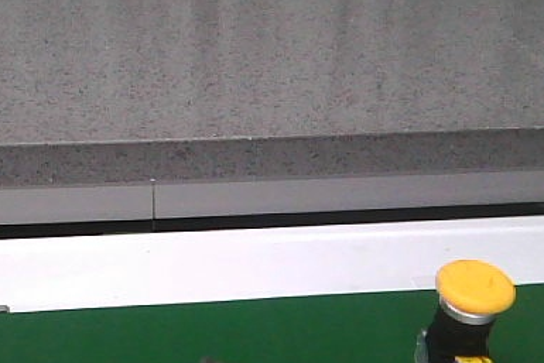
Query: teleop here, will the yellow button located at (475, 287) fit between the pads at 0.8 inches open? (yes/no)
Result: No.
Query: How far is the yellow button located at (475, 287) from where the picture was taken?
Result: 14.3 inches.
